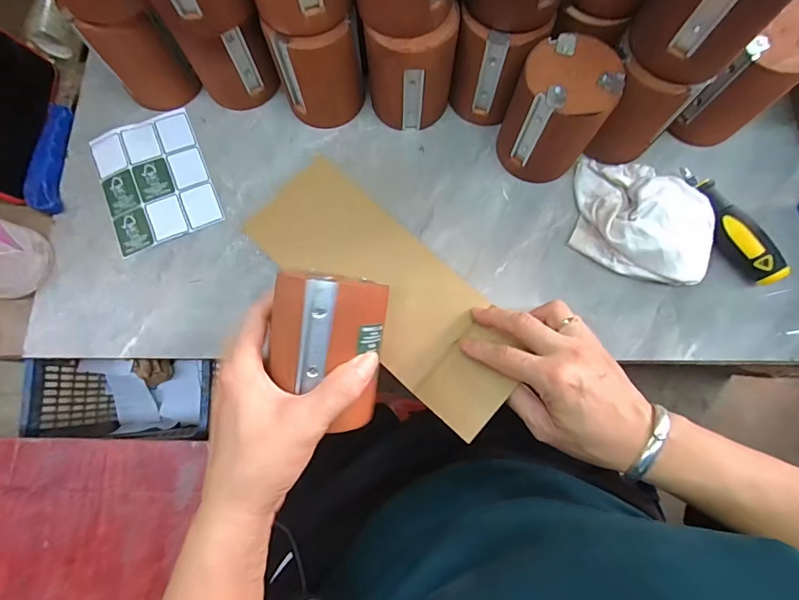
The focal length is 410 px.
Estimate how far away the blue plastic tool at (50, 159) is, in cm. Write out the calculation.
Edge pixels: (54, 103), (42, 213)
Physical size parallel to the image plane ~ 11.0 cm
Size in pixels = sqrt((54 - 42)**2 + (213 - 103)**2) = 111 px
Distance from the camera = focal length * physical size / size in pixels = 410 * 11.0 / 111 = 40.6 cm
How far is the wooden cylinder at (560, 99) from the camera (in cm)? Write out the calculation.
Edge pixels: (590, 36), (534, 183)
Physical size parallel to the image plane ~ 14.1 cm
Size in pixels = sqrt((590 - 534)**2 + (183 - 36)**2) = 157 px
Distance from the camera = focal length * physical size / size in pixels = 410 * 14.1 / 157 = 36.8 cm
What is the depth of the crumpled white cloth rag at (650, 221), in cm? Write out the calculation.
Edge pixels: (569, 238), (714, 238)
Physical size parallel to the image plane ~ 13.3 cm
Size in pixels = 714 - 569 = 145 px
Distance from the camera = focal length * physical size / size in pixels = 410 * 13.3 / 145 = 37.6 cm
